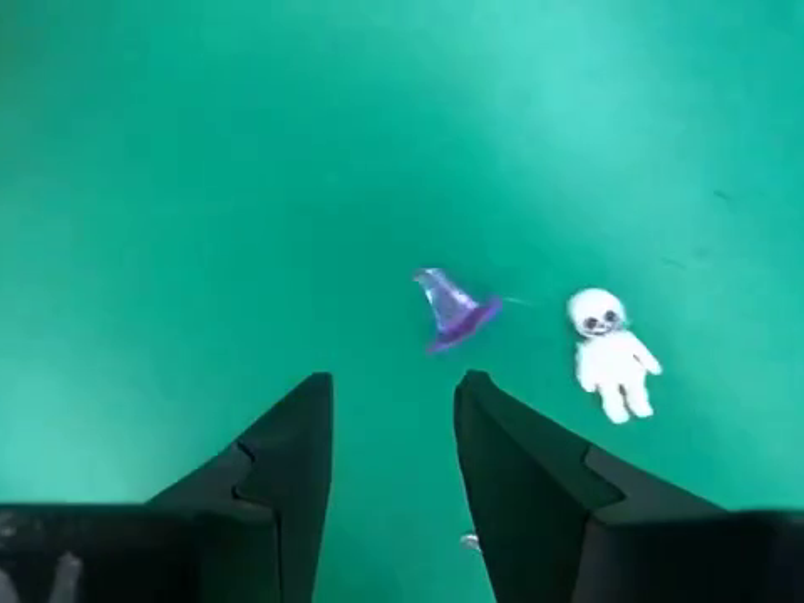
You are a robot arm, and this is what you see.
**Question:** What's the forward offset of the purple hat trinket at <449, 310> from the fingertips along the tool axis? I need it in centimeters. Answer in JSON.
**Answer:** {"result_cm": 5.0}

